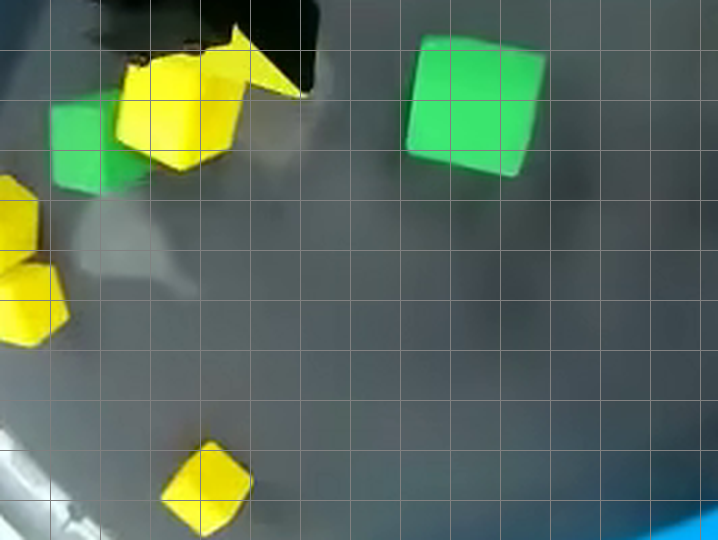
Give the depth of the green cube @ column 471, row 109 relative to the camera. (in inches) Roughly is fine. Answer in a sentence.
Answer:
The camera sees the green cube @ column 471, row 109 at a depth of 5 in.
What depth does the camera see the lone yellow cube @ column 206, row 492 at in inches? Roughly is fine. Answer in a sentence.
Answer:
In camera coordinates, the lone yellow cube @ column 206, row 492 has a depth of 9 in.
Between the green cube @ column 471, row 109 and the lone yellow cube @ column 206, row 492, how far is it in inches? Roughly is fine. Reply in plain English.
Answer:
Straight-line distance, the lone yellow cube @ column 206, row 492 to the green cube @ column 471, row 109: 8 in.
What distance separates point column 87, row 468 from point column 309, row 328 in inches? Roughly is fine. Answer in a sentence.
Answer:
Point column 87, row 468 and point column 309, row 328 sit about 8 in from each other.
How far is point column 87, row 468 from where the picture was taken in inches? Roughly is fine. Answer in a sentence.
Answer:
The distance between the lens and point column 87, row 468 is 12 in.
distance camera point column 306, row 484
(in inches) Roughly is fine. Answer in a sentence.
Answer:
The camera is separated from point column 306, row 484 by 10 in.
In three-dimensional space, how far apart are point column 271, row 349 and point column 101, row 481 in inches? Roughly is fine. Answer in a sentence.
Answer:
The 3D distance between point column 271, row 349 and point column 101, row 481 comes to 7 in.
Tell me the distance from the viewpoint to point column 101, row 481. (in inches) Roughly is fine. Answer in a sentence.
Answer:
Along the camera's viewing axis, point column 101, row 481 is 12 in out.
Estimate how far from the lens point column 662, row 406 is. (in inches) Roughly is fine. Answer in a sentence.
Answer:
The camera is separated from point column 662, row 406 by 7 in.
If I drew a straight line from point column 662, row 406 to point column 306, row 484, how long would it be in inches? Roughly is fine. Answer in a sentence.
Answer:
Point column 662, row 406 and point column 306, row 484 sit about 6 in from each other.
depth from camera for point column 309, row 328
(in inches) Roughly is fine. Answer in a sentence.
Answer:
Measured from the camera, point column 309, row 328 is 8 in away.
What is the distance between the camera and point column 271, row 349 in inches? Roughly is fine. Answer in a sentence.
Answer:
The depth at point column 271, row 349 is 9 in.
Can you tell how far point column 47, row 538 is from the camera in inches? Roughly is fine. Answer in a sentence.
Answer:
The camera sees point column 47, row 538 at a depth of 46 in.
